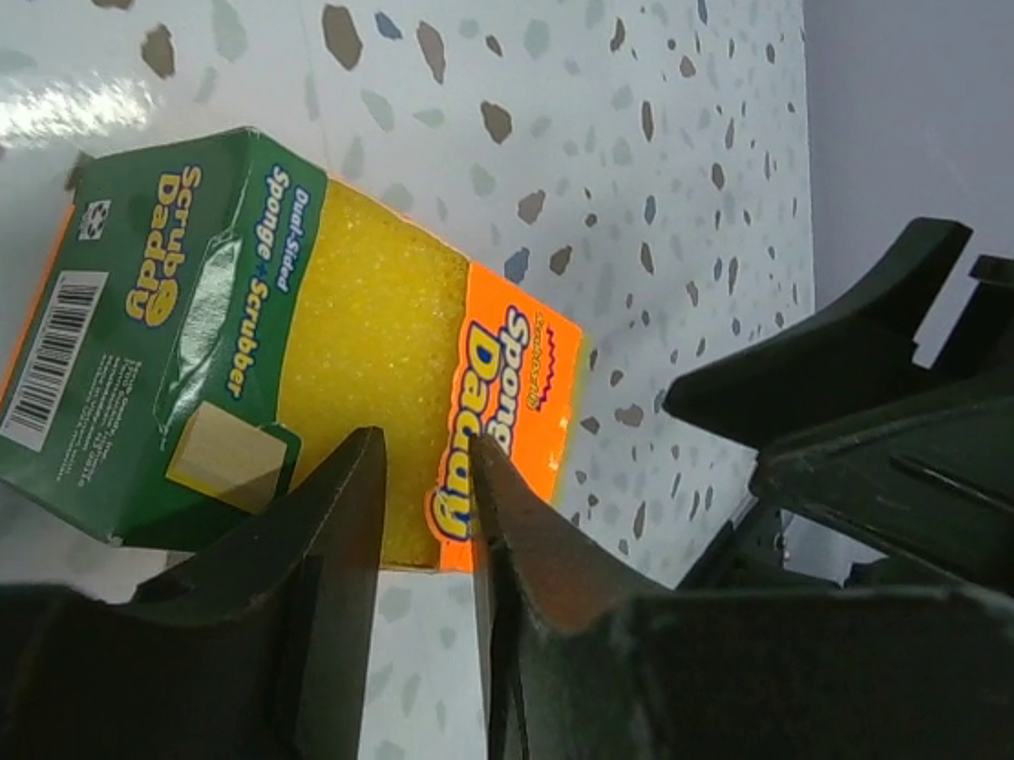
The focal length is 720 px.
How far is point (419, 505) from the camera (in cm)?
15.3
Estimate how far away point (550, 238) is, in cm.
30.5
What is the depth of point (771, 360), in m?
0.245
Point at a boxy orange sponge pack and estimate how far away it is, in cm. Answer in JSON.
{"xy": [234, 313], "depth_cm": 11.6}
